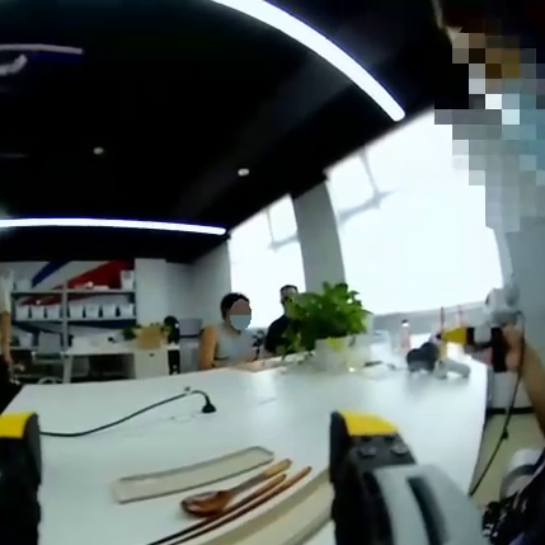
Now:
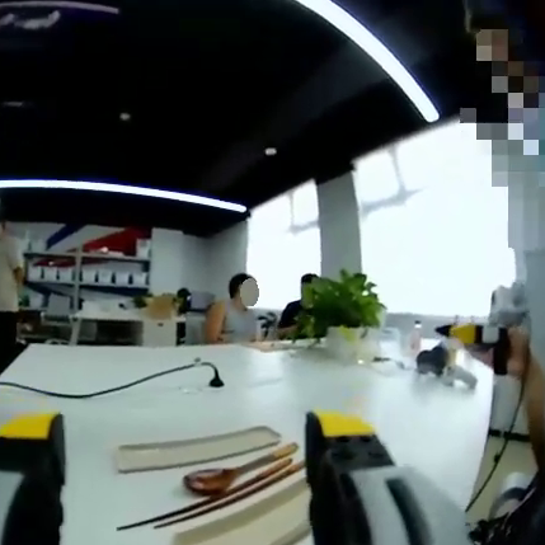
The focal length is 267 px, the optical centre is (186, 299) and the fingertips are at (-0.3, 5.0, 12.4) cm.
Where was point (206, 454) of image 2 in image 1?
[202, 478]
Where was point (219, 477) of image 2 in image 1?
[214, 499]
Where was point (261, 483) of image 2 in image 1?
[257, 500]
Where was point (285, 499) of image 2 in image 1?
[280, 513]
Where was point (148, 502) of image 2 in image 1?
[147, 528]
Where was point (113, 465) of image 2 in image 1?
[112, 497]
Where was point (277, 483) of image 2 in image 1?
[272, 499]
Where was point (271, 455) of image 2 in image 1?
[263, 474]
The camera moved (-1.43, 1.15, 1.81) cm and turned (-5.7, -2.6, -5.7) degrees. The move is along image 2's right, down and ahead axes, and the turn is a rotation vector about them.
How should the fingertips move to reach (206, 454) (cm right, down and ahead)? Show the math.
In image 1: (202, 478)
Lens distortion: too large to triangulate
Depth ≈ 31.6 cm
Right of the camera ≈ 2.6 cm
Down from the camera ≈ 20.9 cm
Offset = (right, down, depth) - fingertips = (2.6, 20.9, 31.6) - (-0.3, 5.0, 12.4) = (2.9, 15.9, 19.2) cm
Between the fingers? no
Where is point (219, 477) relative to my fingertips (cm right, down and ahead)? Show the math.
In image 1: (214, 499)
Lens distortion: too large to triangulate
Depth ≈ 24.4 cm
Right of the camera ≈ 3.5 cm
Down from the camera ≈ 19.5 cm
Offset = (right, down, depth) - fingertips = (3.5, 19.5, 24.4) - (-0.3, 5.0, 12.4) = (3.8, 14.5, 12.0) cm
Between the fingers? no
